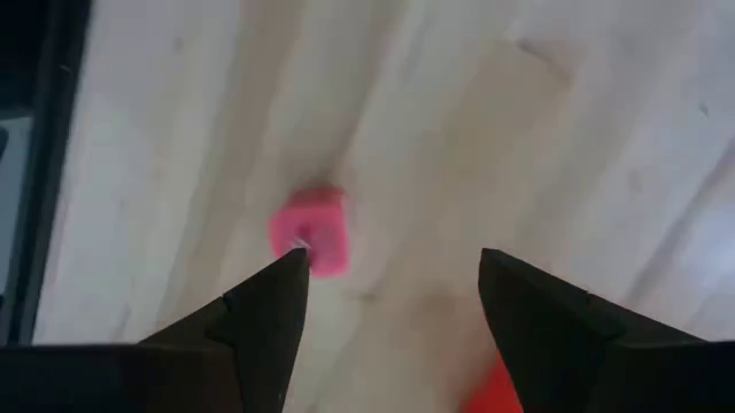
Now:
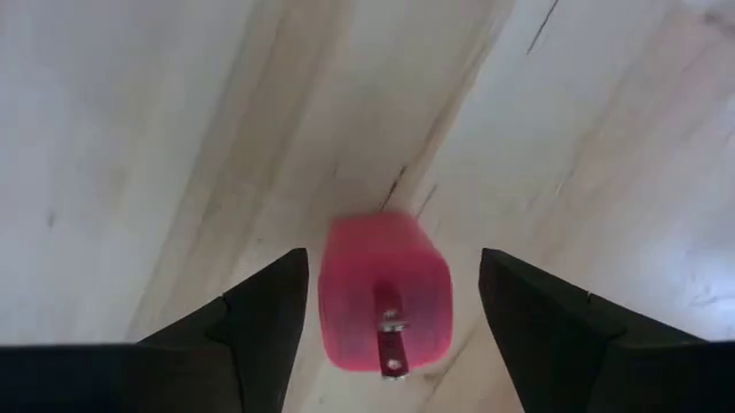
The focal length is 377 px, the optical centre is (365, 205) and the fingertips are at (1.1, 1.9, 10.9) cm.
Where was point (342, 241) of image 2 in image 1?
[288, 205]
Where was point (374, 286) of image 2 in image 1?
[297, 228]
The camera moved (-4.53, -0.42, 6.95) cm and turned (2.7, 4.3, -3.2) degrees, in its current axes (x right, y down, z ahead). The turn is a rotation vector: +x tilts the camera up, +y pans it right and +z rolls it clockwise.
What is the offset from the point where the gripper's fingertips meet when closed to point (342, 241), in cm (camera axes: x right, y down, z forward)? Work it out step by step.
In image 1: (288, 205)
Lens distortion: small
Without the rotation = (288, 205) rotated by (-2.7, -4.3, 3.2) degrees = (258, 218)
Disparity in x = 258 - 342 = -84 px
Pixels from centre = 258 - 365 = -107 px
Depth = (focal length * move right - pixels from centre * move ahead) / disparity = (377 * (-4.53) - (-107) * 6.95) / (-84) = (-1707.81 - (-743.65)) / (-84) = -964.16 / (-84) = 11.5 cm
Right of the camera = (x - centre x) * depth / focal length = (342 - 365) * 11.5 / 377 = -0.7 cm
Down from the camera = (y - centre y) * depth / focal length = (241 - 205) * 11.5 / 377 = 1.1 cm
Offset = (right, down, depth) - fingertips = (-0.7, 1.1, 11.5) - (1.1, 1.9, 10.9) = (-1.8, -0.8, 0.6) cm
Between the fingers? maybe
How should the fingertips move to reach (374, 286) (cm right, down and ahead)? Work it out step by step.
In image 1: (297, 228)
Lens distortion: small
Without the rotation = (297, 228) rotated by (-2.7, -4.3, 3.2) degrees = (265, 242)
Disparity in x = 265 - 374 = -109 px
Pixels from centre = 265 - 365 = -100 px
Depth = (focal length * move right - pixels from centre * move ahead) / disparity = (377 * (-4.53) - (-100) * 6.95) / (-109) = (-1707.81 - (-695)) / (-109) = -1012.81 / (-109) = 9.3 cm
Right of the camera = (x - centre x) * depth / focal length = (374 - 365) * 9.3 / 377 = 0.2 cm
Down from the camera = (y - centre y) * depth / focal length = (286 - 205) * 9.3 / 377 = 2.0 cm
Offset = (right, down, depth) - fingertips = (0.2, 2.0, 9.3) - (1.1, 1.9, 10.9) = (-0.9, 0.1, -1.6) cm
Between the fingers? yes
